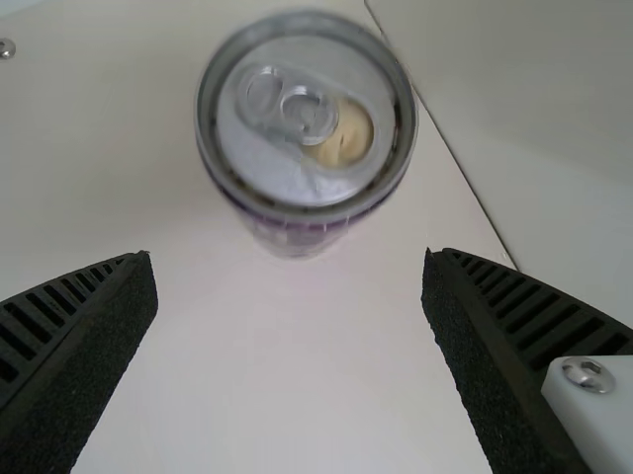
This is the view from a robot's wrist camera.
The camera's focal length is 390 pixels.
Q: Tell me the distance between the camera and the spot at pixel (233, 98). Report lengths in centimeters.
A: 24.4
Q: How far into the scene is the spot at pixel (363, 338), counting from the camera in centimeters?
A: 23.6
Q: Can you tell if the spot at pixel (492, 116) is closer to the camera than the spot at pixel (491, 310)? (yes/no)
A: No.
Q: Is the spot at pixel (556, 337) or is the spot at pixel (359, 359) the farther one from the camera?
A: spot at pixel (359, 359)
Q: Distance of the spot at pixel (497, 49) from the lens in centimeters?
A: 23.7
